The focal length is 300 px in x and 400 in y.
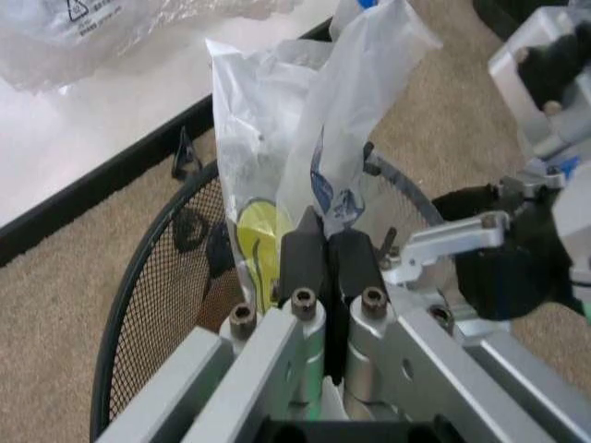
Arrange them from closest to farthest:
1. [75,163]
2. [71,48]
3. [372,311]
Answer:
[372,311]
[71,48]
[75,163]

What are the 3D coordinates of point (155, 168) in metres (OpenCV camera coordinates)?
(-0.279, -0.082, 0.608)

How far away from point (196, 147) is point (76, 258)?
0.877ft

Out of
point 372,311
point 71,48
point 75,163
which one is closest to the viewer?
point 372,311

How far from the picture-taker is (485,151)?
530 mm

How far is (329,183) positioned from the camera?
0.438 feet

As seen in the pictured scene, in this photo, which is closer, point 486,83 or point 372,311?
point 372,311

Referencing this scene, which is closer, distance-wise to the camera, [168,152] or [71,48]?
[71,48]

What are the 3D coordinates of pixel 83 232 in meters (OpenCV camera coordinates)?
(-0.386, 0.013, 0.551)

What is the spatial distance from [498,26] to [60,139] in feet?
2.680

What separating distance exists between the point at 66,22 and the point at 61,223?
12.23 inches

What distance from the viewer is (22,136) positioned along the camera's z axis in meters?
0.425

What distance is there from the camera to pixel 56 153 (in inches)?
18.45

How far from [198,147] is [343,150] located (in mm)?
556

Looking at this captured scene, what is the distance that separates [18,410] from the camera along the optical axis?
443 millimetres

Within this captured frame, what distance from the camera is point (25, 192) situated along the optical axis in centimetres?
47.4

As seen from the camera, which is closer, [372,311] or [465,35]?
[372,311]

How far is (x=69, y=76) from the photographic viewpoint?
0.379 meters

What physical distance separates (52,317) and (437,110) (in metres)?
0.727

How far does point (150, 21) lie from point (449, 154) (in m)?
0.501

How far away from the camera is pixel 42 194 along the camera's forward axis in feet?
1.622

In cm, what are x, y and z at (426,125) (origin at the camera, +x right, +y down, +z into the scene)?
(24.5, -13.3, 55.1)

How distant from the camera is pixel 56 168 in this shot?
48.4cm
